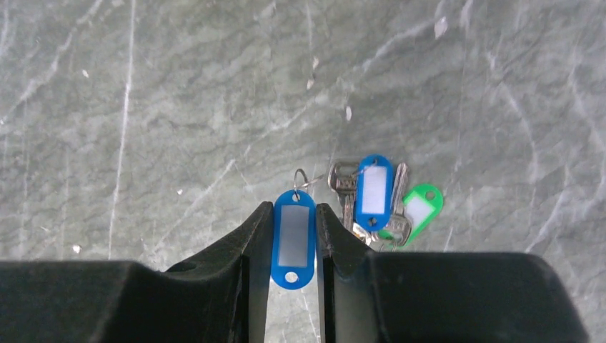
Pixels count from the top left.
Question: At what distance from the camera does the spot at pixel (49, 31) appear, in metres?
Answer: 0.218 metres

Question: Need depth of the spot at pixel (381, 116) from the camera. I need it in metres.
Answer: 0.197 metres

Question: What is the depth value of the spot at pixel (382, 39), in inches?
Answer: 7.6 inches

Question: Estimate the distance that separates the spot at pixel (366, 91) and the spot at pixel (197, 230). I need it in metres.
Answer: 0.150 metres

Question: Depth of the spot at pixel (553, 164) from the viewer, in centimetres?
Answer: 18.8 centimetres

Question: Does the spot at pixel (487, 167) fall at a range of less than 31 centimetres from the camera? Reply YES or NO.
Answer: YES

